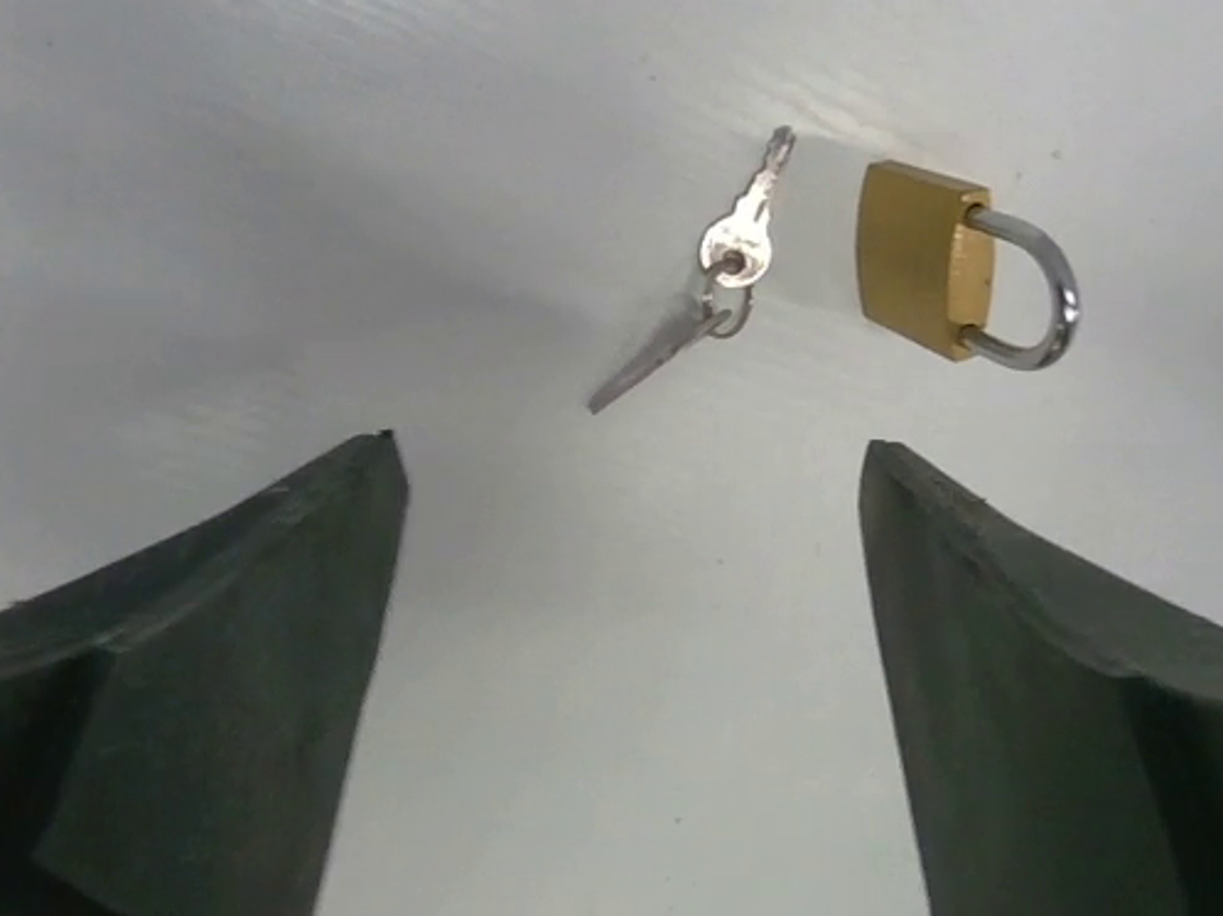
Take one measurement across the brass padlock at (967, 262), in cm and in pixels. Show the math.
Real size ≈ 3.6 cm
Edges: (940, 354), (989, 189)
Apparent size = √((989 − 940)² + (354 − 189)²) = 172 px
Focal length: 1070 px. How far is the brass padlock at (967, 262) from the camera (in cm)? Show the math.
Distance = focal length × real size / apparent size = 1070 × 3.6 / 172 = 22.4 cm
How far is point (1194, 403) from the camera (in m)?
0.319
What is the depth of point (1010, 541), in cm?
10.3
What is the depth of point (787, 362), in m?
0.242
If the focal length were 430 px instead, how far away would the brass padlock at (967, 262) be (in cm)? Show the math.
Distance = focal length × real size / apparent size = 430 × 3.6 / 172 = 9.0 cm
